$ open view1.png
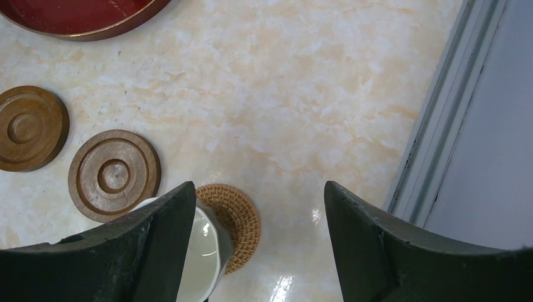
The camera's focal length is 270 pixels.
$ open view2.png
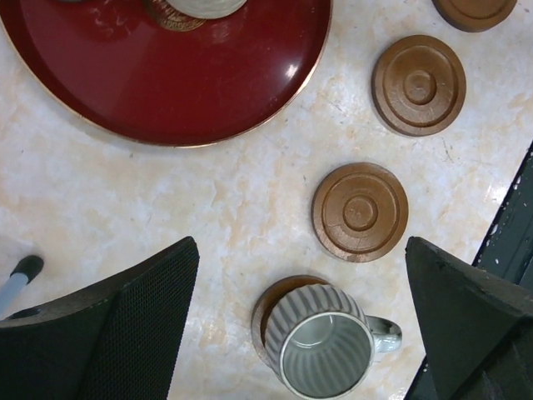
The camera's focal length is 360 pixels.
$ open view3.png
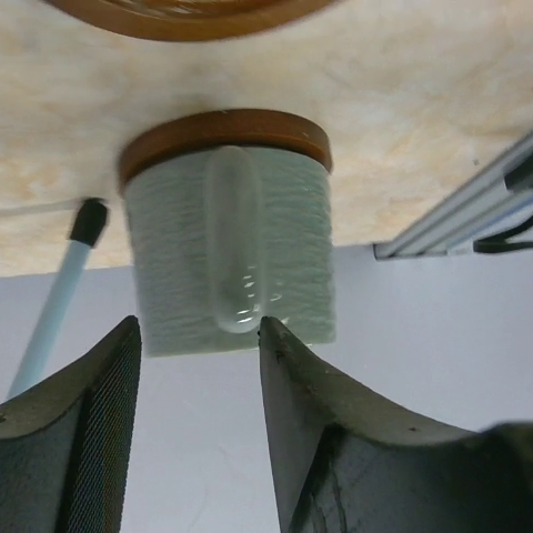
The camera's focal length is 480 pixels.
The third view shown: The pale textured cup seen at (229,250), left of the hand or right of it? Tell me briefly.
right

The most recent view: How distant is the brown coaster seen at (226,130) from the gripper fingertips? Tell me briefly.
Roughly 88 millimeters.

